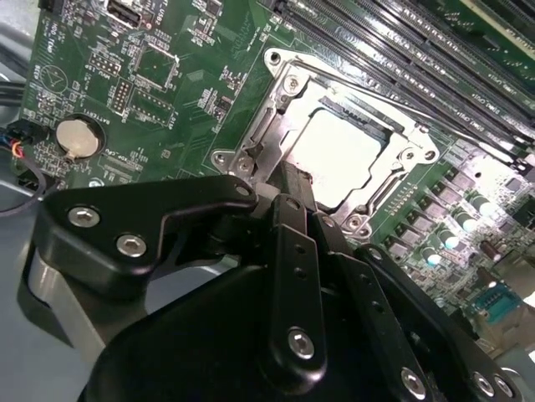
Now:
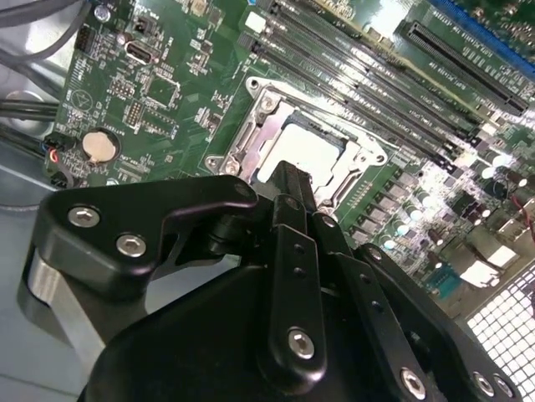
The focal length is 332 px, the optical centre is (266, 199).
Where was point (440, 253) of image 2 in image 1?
[493, 268]
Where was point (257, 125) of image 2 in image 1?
[278, 111]
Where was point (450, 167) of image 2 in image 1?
[522, 167]
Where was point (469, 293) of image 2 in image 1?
[529, 318]
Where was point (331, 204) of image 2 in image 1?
[366, 211]
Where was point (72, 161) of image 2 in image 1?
[45, 156]
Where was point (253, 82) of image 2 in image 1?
[274, 55]
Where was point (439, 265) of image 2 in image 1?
[493, 283]
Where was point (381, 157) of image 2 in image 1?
[431, 154]
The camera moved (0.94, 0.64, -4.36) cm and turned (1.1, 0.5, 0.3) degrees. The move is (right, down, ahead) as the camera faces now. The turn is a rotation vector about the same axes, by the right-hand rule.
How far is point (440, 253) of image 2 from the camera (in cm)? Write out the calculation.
Same point in image 1: (493, 268)
Lens distortion: small
Corrected for the turn = (493, 268) rotated by (-1.1, -0.5, -0.3) degrees = (490, 273)
Shift in x = 490 − 440 = 50 px
Pixels from centre = 490 − 266 = 224 px
Depth = (focal length × move right − pixels from centre × move ahead) ÷ shift = (332 × 0.94 − 224 × (-4.36)) ÷ 50 = (312.08 − (-976.64)) ÷ 50 = 1288.72 ÷ 50 = 25.8 cm
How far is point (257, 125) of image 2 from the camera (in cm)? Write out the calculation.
Same point in image 1: (278, 111)
Lens distortion: small
Corrected for the turn = (278, 111) rotated by (-1.1, -0.5, -0.3) degrees = (275, 118)
Shift in x = 275 − 257 = 18 px
Pixels from centre = 275 − 266 = 9 px
Depth = (focal length × move right − pixels from centre × move ahead) ÷ shift = (332 × 0.94 − 9 × (-4.36)) ÷ 18 = (312.08 − (-39.24)) ÷ 18 = 351.32 ÷ 18 = 19.5 cm
